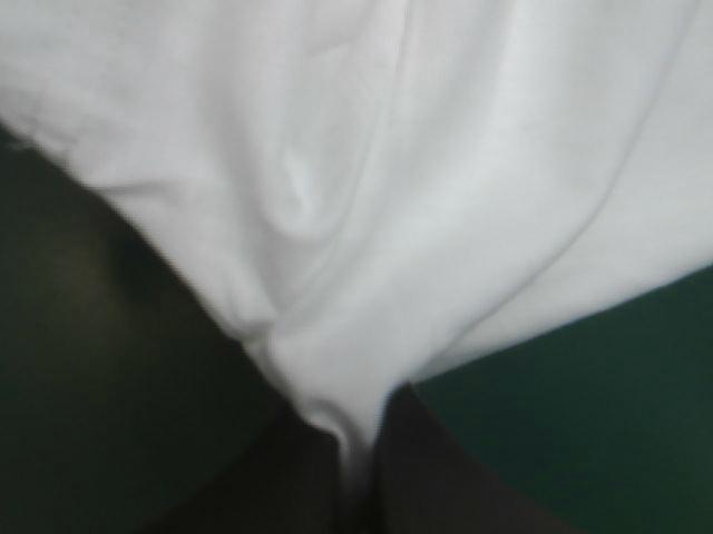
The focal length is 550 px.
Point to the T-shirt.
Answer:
[368,189]

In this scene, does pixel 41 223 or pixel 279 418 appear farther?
pixel 41 223

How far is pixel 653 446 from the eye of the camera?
155 millimetres

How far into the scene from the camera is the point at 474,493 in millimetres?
66

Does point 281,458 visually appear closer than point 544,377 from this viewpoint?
Yes

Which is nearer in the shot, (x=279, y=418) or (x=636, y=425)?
(x=279, y=418)

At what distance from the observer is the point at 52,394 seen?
0.439ft

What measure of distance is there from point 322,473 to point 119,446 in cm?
9.0

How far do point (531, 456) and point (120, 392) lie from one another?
10.9 cm

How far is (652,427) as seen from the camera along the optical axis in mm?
153

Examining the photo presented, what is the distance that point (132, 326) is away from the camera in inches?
5.19

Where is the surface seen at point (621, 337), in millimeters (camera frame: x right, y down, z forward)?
(71, 26, 146)

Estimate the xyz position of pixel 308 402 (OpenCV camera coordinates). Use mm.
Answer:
(-7, 27, 91)

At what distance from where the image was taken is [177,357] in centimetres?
13.5

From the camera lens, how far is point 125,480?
14.1 cm

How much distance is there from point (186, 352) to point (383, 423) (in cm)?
6.7

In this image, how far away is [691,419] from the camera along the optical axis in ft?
0.51

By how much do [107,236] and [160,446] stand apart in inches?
2.19
